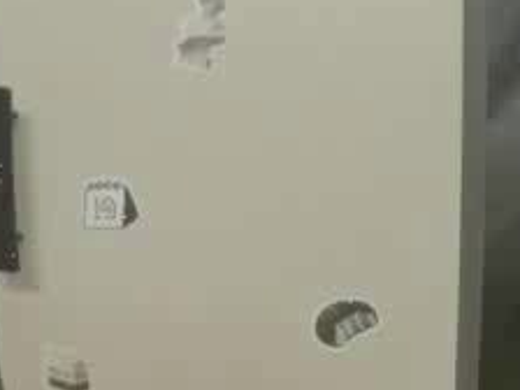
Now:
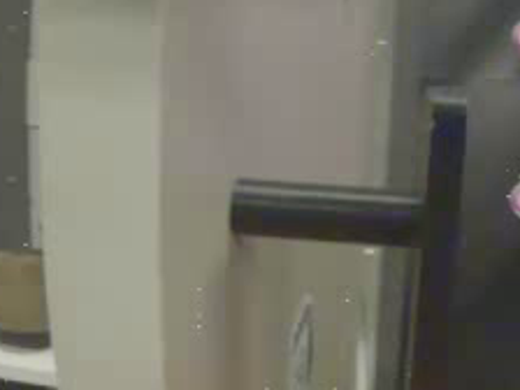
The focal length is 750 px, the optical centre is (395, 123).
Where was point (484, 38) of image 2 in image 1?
[516, 69]
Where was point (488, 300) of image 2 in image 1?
out of view
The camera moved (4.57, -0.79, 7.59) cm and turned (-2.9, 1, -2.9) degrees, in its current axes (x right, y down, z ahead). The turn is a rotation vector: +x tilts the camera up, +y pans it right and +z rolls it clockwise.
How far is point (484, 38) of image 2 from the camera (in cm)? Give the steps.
In image 1: (516, 69)
Lens distortion: too large to triangulate
Estimated depth ≈ 98.1 cm
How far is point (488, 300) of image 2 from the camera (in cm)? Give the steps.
In image 1: out of view, so can't triangulate
Estimated depth ≈ 101.4 cm
